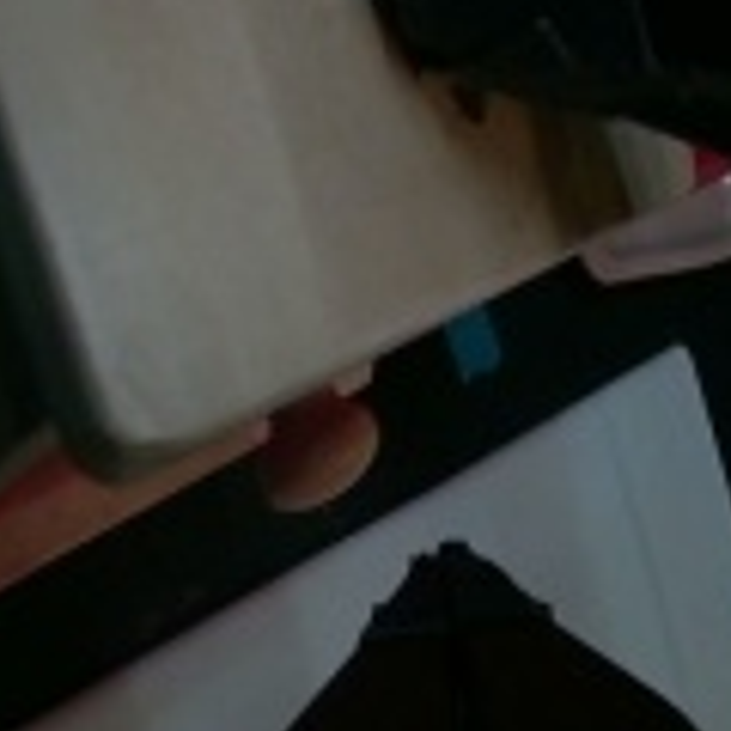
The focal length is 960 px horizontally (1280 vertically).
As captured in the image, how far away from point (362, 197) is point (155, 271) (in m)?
0.03

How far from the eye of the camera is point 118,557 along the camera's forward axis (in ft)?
0.64

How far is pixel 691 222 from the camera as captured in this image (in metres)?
0.40

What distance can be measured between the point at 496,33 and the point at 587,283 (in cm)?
21.9

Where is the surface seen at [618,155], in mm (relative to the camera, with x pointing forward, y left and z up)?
(180, -48, 30)

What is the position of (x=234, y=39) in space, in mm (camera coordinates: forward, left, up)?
(118, 16, 29)

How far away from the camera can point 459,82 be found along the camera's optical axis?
0.477 feet

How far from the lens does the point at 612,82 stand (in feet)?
0.43

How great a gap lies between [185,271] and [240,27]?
2.8 centimetres

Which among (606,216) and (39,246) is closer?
(39,246)

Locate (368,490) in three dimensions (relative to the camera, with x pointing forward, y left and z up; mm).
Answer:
(245, -1, -24)

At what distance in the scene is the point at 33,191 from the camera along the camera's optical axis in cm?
9.5

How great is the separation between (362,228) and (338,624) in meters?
0.12

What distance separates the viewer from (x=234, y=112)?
0.377 feet

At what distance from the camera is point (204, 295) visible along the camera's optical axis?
0.10 metres

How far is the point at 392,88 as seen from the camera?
0.14 meters

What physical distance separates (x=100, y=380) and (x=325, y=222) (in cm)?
3.7

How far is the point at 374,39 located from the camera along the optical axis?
0.14 metres
